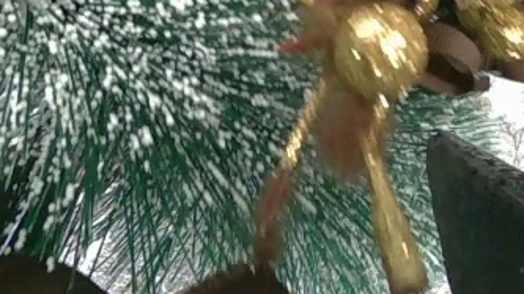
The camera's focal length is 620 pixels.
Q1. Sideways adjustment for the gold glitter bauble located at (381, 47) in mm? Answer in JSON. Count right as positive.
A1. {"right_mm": 22}

